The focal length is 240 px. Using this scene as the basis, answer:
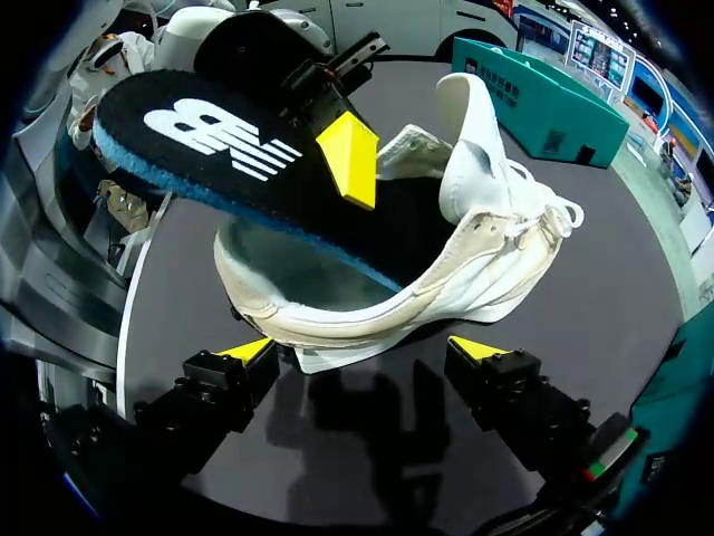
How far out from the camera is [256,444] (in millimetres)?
132

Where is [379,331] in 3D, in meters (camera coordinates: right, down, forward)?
(0.009, 0.036, 0.111)

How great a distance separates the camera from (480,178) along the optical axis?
8.6 cm

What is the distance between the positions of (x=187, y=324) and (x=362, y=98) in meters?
0.49

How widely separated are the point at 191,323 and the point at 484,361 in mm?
254

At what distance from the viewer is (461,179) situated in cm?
8.4

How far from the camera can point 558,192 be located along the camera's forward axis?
245mm

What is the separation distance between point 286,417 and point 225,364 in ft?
0.40

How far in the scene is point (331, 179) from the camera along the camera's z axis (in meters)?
0.09

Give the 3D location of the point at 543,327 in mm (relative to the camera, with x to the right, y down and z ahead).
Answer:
(166, 65, 162)

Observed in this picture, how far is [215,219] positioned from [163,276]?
0.11 m

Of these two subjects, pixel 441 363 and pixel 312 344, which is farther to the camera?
pixel 441 363

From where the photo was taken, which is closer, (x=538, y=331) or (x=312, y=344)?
(x=312, y=344)

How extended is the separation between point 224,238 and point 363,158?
6.7 cm

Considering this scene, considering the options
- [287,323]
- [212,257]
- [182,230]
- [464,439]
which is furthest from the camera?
[182,230]

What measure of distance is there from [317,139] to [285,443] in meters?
0.20

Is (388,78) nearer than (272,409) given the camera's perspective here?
No

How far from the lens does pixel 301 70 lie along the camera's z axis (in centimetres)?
10.7

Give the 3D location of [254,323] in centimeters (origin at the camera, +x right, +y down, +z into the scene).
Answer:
(-5.1, 3.1, 10.1)

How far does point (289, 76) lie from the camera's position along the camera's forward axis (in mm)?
109

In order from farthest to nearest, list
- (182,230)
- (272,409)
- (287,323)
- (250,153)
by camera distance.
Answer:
(182,230)
(272,409)
(287,323)
(250,153)

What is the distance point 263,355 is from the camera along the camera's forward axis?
90 mm

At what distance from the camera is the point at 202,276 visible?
8.63 inches
